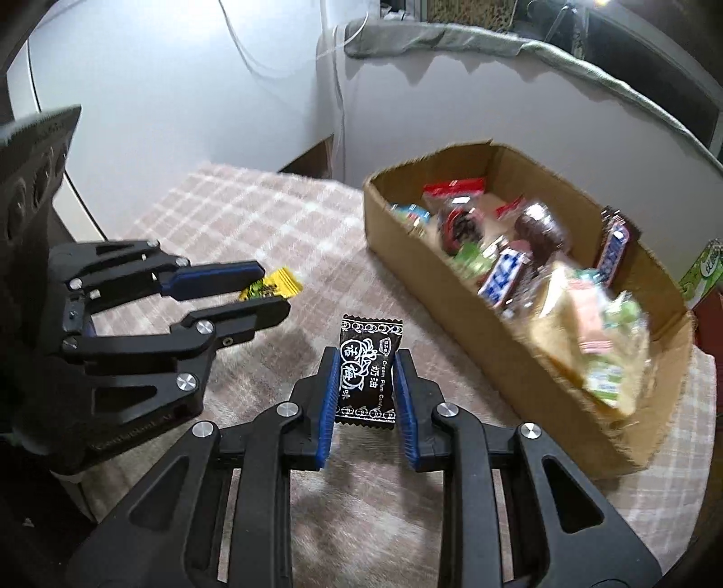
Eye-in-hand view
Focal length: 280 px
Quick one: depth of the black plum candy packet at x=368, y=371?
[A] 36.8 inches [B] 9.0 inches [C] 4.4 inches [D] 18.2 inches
C
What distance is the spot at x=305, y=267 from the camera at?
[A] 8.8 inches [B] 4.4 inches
A
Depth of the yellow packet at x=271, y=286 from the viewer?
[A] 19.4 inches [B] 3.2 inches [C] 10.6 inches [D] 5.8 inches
D
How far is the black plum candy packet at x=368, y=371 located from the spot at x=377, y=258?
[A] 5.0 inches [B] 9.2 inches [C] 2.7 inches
A
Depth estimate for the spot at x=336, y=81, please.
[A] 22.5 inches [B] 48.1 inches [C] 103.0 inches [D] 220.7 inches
A
